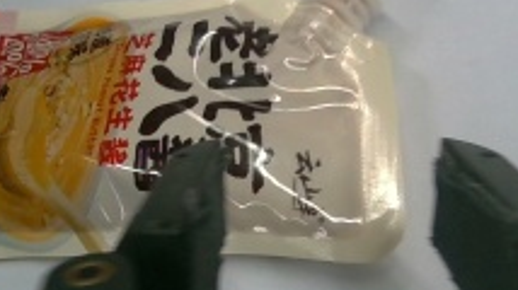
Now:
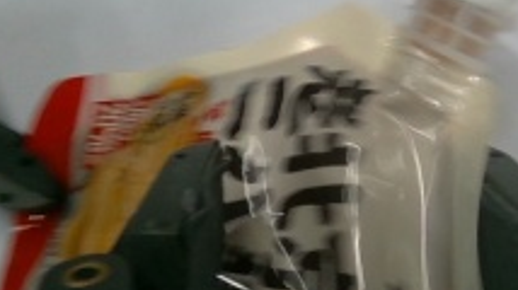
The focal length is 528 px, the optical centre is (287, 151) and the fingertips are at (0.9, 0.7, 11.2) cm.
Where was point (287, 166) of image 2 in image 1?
[212, 84]
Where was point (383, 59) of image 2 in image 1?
[287, 15]
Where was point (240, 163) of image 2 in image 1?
[171, 78]
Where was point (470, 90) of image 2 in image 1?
[357, 39]
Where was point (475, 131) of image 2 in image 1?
[372, 64]
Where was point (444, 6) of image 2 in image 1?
out of view
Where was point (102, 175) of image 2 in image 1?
[23, 92]
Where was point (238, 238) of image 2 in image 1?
[168, 128]
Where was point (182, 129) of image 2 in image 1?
[112, 53]
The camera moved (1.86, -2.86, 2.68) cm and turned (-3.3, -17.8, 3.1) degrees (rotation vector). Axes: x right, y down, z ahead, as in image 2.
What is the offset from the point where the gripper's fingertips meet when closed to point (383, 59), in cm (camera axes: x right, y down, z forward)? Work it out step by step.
Same point in image 1: (287, 15)
Lens distortion: small
With the camera's turn undone = (287, 15) rotated by (3.3, 17.8, -3.1) degrees = (449, -30)
Disparity in y = -30 - 59 = -89 px
Pixels from centre = -30 - 151 = -181 px
Depth = (focal length * move down - pixels from centre * move ahead) / disparity = (528 * (-2.86) - (-181) * 2.68) / (-89) = (-1510.08 - (-485.08)) / (-89) = -1025 / (-89) = 11.5 cm
Right of the camera = (x - centre x) * depth / focal length = (383 - 287) * 11.5 / 528 = 2.1 cm
Down from the camera = (y - centre y) * depth / focal length = (59 - 151) * 11.5 / 528 = -2.0 cm
Offset = (right, down, depth) - fingertips = (2.1, -2.0, 11.5) - (0.9, 0.7, 11.2) = (1.2, -2.7, 0.3) cm
Between the fingers? no
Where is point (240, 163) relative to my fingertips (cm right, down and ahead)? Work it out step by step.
Same point in image 1: (171, 78)
Lens distortion: small
With the camera's turn undone = (171, 78) rotated by (3.3, 17.8, -3.1) degrees = (332, 50)
Disparity in y = 50 - 163 = -113 px
Pixels from centre = 50 - 151 = -101 px
Depth = (focal length * move down - pixels from centre * move ahead) / disparity = (528 * (-2.86) - (-101) * 2.68) / (-113) = (-1510.08 - (-270.68)) / (-113) = -1239.4 / (-113) = 11.0 cm
Right of the camera = (x - centre x) * depth / focal length = (240 - 287) * 11.0 / 528 = -1.0 cm
Down from the camera = (y - centre y) * depth / focal length = (163 - 151) * 11.0 / 528 = 0.2 cm
Offset = (right, down, depth) - fingertips = (-1.0, 0.2, 11.0) - (0.9, 0.7, 11.2) = (-1.9, -0.5, -0.2) cm
Between the fingers? yes
